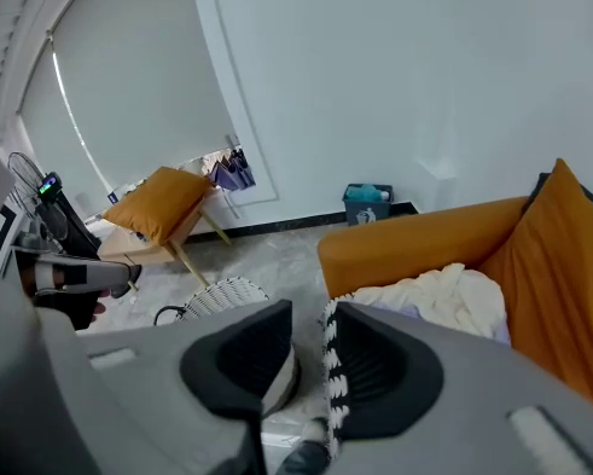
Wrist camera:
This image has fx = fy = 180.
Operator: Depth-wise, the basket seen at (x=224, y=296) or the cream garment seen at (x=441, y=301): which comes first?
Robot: the cream garment
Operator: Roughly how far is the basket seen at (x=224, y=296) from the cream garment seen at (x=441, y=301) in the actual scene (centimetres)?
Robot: 62.6 cm
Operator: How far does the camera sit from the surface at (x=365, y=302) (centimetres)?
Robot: 39.6 cm
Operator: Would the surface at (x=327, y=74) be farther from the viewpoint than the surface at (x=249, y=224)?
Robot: no
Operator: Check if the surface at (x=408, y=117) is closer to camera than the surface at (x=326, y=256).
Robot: no
